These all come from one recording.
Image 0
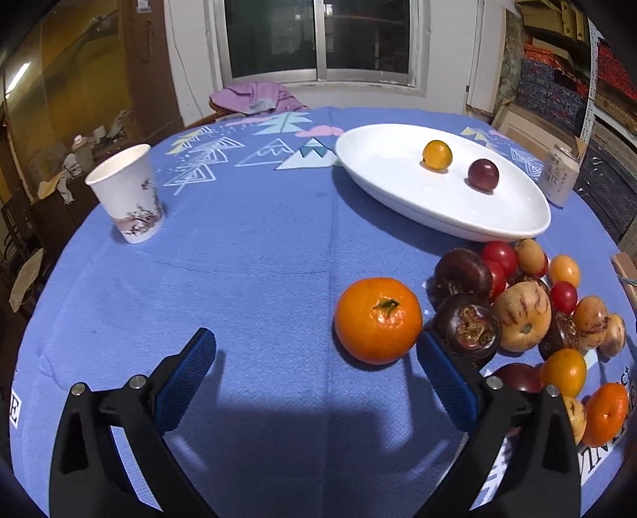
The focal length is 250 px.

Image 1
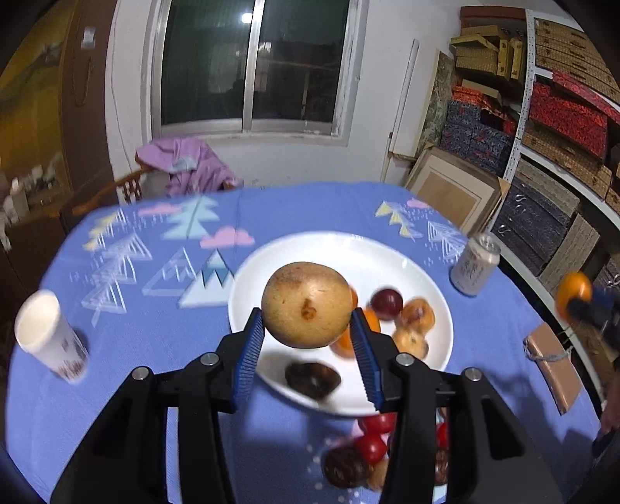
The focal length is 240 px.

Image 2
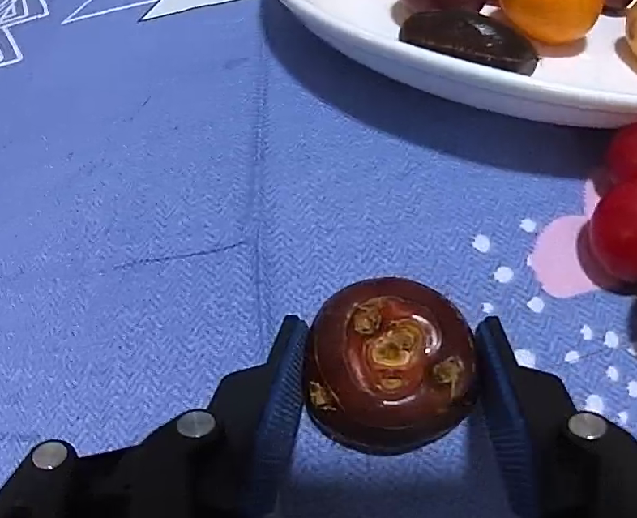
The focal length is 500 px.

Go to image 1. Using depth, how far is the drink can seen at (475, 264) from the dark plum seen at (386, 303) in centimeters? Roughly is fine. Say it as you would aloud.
eighteen centimetres

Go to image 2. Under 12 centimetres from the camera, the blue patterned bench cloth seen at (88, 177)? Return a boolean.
false

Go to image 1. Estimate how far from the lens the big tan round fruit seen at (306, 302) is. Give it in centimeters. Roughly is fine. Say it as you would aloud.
ten centimetres

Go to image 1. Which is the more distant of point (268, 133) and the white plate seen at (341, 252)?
point (268, 133)

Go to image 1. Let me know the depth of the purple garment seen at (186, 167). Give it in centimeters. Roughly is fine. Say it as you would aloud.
eighty-four centimetres

